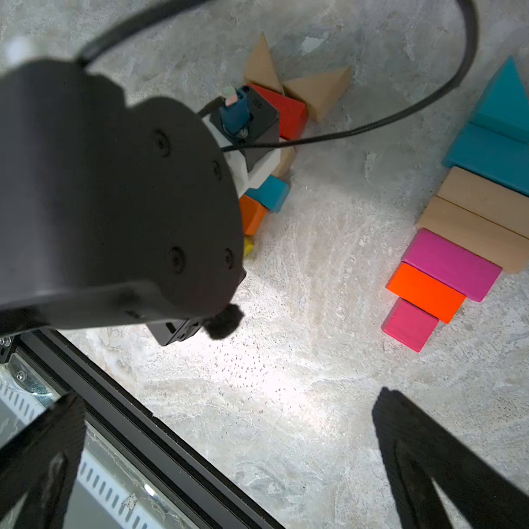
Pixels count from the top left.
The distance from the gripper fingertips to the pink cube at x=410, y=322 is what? 21.1 centimeters.
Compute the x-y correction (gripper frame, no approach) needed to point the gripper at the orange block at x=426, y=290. Right 16.0 centimeters / down 3.9 centimeters.
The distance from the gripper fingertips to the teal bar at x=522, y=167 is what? 27.7 centimeters.
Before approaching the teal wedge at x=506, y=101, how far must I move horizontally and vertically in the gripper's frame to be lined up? Right 20.1 centimeters / up 8.9 centimeters.
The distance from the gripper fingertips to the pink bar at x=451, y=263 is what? 23.0 centimeters.
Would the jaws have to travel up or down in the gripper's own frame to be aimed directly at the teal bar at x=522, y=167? Up.
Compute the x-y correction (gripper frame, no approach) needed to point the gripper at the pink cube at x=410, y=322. Right 14.9 centimeters / down 6.2 centimeters.
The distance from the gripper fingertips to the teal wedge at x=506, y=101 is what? 28.4 centimeters.
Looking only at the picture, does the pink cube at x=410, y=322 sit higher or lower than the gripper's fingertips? Higher.
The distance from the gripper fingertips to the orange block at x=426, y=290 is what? 21.9 centimeters.
